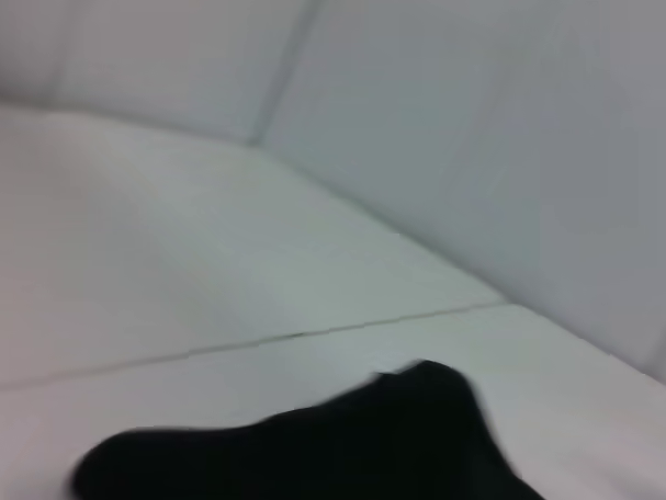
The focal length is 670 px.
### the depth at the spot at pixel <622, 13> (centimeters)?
82.7

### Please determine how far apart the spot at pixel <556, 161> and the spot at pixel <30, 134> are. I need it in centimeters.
67.9

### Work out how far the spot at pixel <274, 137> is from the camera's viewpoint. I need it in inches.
44.7

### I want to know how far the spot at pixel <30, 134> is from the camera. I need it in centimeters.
85.9

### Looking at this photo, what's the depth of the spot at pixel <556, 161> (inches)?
34.6

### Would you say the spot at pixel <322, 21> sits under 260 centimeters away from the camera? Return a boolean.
True

